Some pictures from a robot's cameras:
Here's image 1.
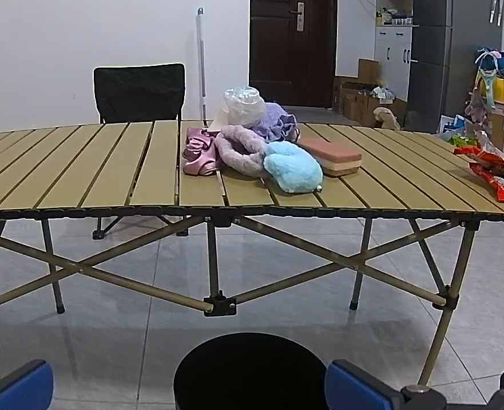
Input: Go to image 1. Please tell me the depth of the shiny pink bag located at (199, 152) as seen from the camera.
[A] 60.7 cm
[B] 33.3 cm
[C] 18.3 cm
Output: [A] 60.7 cm
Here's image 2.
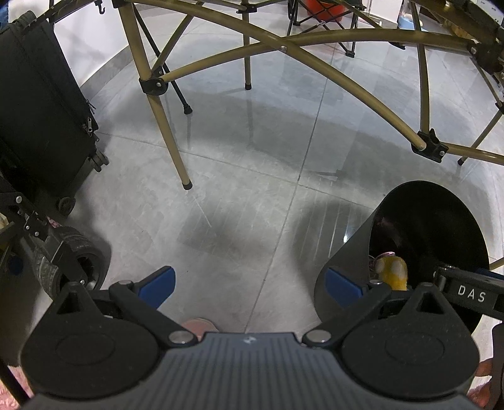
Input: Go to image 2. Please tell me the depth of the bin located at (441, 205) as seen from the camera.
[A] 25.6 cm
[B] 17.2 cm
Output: [A] 25.6 cm
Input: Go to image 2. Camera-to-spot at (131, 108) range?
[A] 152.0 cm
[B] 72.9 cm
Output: [B] 72.9 cm
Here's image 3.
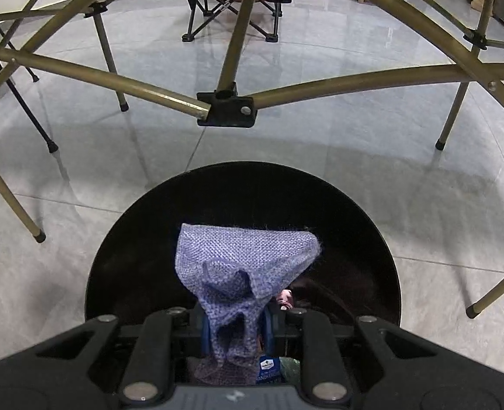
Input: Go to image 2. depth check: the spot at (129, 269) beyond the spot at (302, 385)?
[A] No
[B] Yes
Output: [B] Yes
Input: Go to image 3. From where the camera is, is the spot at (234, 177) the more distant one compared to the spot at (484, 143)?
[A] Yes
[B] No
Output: [B] No
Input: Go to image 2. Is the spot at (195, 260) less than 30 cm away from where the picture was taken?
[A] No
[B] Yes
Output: [A] No
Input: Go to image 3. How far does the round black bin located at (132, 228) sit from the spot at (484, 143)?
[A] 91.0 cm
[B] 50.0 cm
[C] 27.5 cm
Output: [A] 91.0 cm
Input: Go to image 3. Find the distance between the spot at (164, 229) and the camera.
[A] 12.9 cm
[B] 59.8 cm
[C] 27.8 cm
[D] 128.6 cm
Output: [C] 27.8 cm
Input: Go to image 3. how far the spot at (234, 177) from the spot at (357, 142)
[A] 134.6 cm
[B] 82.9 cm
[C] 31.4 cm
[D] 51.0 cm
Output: [D] 51.0 cm
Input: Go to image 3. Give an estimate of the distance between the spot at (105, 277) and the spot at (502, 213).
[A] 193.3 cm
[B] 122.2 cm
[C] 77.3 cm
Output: [C] 77.3 cm
